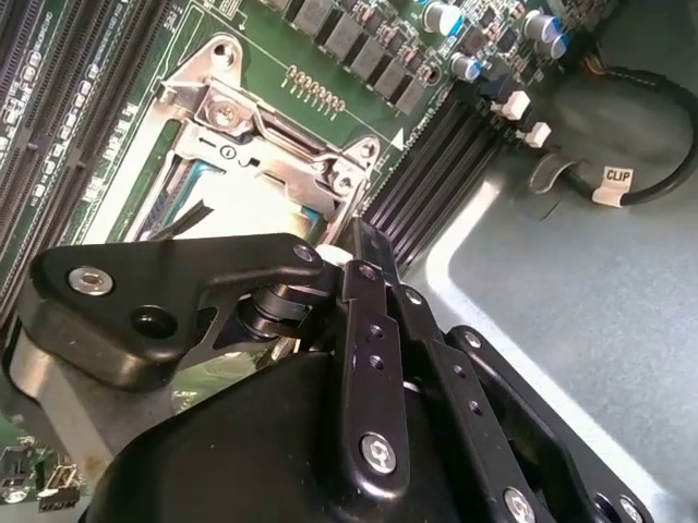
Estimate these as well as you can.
Hey, which is nearer the camera, the point at <662, 72> or the point at <197, 425>? Tell me briefly. The point at <197, 425> is closest.
Say the depth of the point at <561, 280>. Measure in inches. Tell me briefly. Somewhere near 6.3 in.
Depth of the point at <395, 98> from the viewer? Measure in inches. Tell me briefly. Close to 5.2 in.
what is distance between the point at <197, 425> and the point at <680, 209>
Measure in inches. Tell me briefly. 6.1 in or so.
Q: distance between the point at <662, 72> and the point at <561, 280>? Measure in inches. Tell me briefly. Just about 3.1 in.
